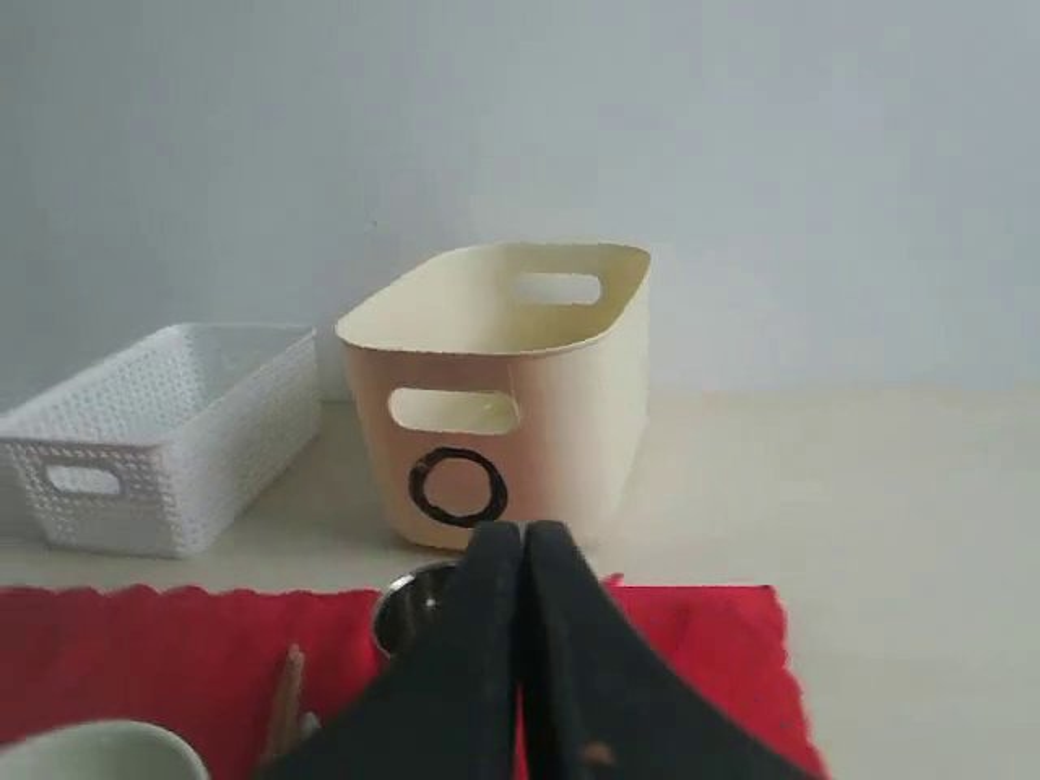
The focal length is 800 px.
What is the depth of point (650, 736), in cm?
6.6
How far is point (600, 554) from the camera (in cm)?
48.6
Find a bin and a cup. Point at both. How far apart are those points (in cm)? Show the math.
Bin: pixel (506, 382), depth ≈ 44.4 cm
Cup: pixel (410, 610), depth ≈ 35.4 cm
Difference across the image ≈ 10.6 cm
Depth difference = 44.4 - 35.4 = 9.0 cm
Straight-line distance = sqrt(difference across the image^2 + depth difference^2) = sqrt(10.6^2 + 9.0^2) = 13.9 cm
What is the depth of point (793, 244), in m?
0.64
